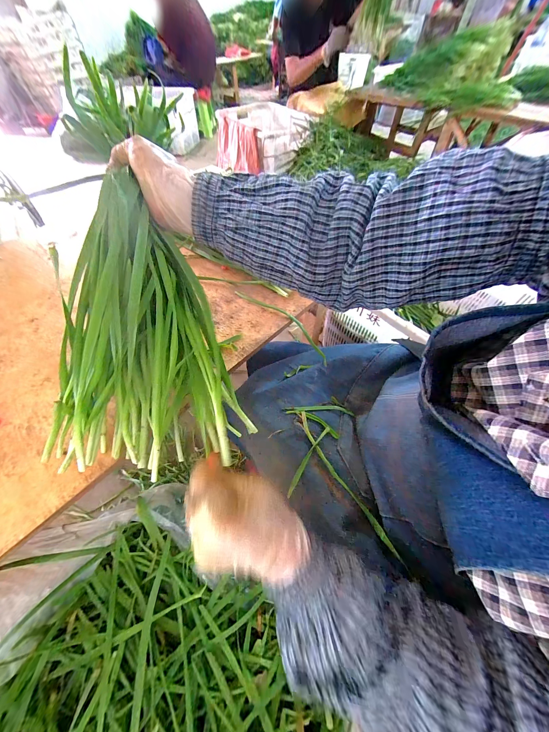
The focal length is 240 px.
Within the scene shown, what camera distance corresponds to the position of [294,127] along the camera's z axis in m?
1.477

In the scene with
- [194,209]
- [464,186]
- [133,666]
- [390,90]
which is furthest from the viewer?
[390,90]

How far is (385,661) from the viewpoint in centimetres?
16.7

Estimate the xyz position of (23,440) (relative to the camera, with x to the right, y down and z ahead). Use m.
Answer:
(-0.301, 0.089, 0.285)

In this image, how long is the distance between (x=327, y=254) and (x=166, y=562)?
418mm

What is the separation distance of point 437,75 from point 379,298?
1998mm

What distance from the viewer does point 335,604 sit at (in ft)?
0.560

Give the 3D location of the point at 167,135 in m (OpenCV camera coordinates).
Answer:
(-0.128, -0.276, 0.286)

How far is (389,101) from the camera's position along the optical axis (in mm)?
1604

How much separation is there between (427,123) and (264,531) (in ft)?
6.963

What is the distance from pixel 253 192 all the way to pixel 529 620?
14.98 inches

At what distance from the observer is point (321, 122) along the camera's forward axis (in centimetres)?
160.6

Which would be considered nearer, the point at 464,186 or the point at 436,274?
the point at 464,186

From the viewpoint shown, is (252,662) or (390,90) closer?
(252,662)

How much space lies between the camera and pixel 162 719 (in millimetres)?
244

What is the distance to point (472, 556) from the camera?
0.583 feet

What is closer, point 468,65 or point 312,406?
point 312,406

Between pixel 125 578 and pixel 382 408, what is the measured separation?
415 mm

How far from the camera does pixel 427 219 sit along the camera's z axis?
184 mm

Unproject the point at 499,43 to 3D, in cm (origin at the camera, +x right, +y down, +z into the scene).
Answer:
(130.0, -186.1, 137.9)

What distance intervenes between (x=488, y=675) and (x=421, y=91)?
210.5cm

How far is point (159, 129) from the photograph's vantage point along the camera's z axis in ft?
0.908

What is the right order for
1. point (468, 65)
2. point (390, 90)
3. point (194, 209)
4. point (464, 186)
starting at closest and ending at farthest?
1. point (464, 186)
2. point (194, 209)
3. point (468, 65)
4. point (390, 90)
